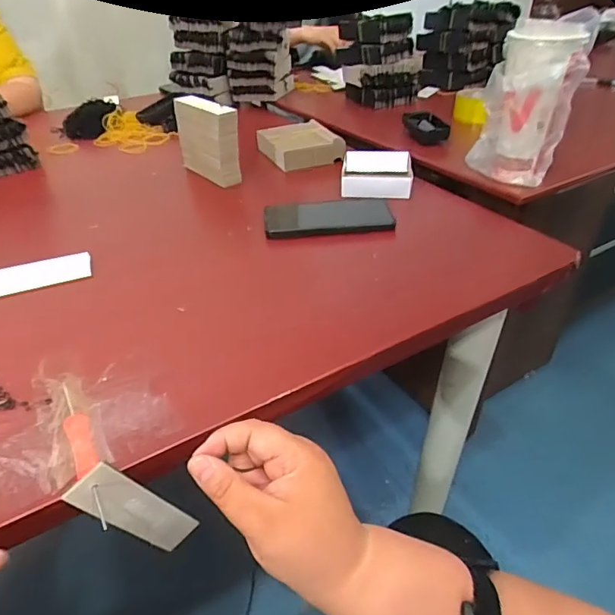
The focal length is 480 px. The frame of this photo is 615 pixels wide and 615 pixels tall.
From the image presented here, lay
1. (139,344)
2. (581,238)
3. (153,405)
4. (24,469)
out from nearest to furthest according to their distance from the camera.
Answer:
(24,469)
(153,405)
(139,344)
(581,238)

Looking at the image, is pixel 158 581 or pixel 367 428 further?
pixel 367 428

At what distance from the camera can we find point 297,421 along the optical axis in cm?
131.3

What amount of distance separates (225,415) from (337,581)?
14.7 centimetres

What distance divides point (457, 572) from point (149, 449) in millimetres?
227

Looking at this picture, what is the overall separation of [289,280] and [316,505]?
11.23 inches

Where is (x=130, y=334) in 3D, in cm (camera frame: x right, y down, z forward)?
(-16.7, 2.5, 44.7)

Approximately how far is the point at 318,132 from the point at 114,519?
0.645 metres

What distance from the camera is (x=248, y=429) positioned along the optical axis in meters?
0.290

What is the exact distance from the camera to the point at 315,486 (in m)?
0.281

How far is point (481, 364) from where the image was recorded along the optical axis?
0.636 m

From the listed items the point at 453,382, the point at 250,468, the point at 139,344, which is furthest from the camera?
the point at 453,382

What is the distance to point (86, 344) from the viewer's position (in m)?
0.436

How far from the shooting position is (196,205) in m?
0.854

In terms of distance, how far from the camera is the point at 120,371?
407 mm

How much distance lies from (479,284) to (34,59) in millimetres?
1754

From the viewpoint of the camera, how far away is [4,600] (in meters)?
0.851

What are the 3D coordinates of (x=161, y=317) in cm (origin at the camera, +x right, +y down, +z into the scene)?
(-14.4, 1.0, 46.7)

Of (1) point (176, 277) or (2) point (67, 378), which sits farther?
(1) point (176, 277)

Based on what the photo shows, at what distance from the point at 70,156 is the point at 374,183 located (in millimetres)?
591

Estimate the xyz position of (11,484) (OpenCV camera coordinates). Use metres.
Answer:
(-0.202, 0.121, 0.321)

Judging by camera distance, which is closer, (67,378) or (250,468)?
(250,468)

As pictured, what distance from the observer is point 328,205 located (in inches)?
23.81
